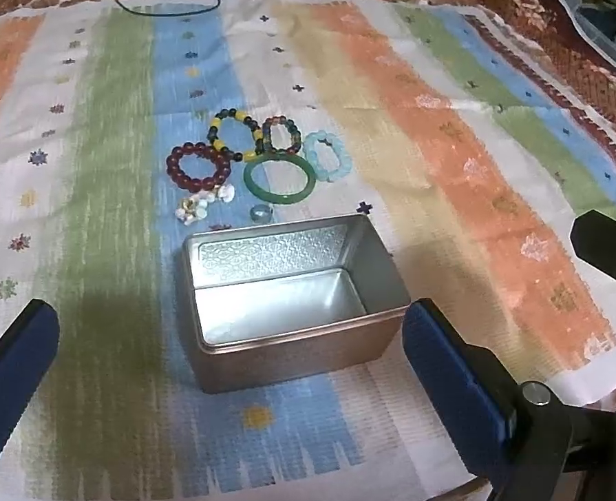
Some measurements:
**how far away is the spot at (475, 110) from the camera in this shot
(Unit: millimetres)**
592mm

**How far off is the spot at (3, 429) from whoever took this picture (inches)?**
2.7in

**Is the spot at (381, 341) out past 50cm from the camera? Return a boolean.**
false

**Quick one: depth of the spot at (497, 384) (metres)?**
0.083m

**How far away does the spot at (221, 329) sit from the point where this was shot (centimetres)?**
31.4cm

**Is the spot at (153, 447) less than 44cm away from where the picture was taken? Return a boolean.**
true

